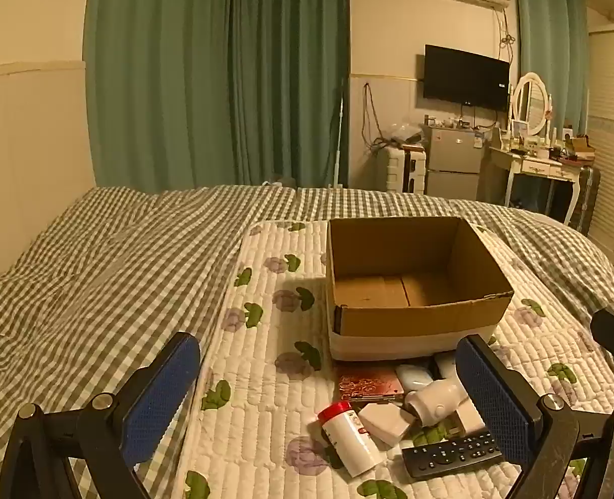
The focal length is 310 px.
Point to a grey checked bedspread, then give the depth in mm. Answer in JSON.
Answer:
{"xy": [61, 286], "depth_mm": 488}

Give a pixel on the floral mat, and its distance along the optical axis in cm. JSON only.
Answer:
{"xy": [263, 407], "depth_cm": 30.2}

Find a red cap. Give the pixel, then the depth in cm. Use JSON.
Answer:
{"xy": [335, 411], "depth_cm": 27.0}

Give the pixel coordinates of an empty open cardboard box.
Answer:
(420, 306)

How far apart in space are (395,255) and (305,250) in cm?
17.2

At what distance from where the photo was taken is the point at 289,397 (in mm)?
313

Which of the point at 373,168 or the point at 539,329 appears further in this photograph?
the point at 373,168

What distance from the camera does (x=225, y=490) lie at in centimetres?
21.7

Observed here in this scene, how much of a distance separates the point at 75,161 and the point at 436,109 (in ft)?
7.62

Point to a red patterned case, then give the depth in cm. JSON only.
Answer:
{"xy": [369, 384], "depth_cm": 32.1}

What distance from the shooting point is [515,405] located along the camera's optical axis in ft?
0.21

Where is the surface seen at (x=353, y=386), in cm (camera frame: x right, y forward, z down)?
(5.0, 32.0, 15.2)

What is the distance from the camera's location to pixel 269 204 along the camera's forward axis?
738 millimetres

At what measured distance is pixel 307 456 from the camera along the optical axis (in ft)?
0.84

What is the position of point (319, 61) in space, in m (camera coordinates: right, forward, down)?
(0.076, 2.096, -1.459)

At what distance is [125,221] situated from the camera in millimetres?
711

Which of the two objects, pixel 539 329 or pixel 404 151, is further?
pixel 404 151

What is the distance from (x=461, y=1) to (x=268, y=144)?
2054mm

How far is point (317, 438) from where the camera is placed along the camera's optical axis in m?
0.27

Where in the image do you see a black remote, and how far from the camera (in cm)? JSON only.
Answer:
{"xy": [450, 455], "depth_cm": 22.9}

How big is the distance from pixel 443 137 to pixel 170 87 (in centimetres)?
168.8

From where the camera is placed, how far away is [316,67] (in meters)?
2.13

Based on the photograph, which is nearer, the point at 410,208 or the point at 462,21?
the point at 410,208
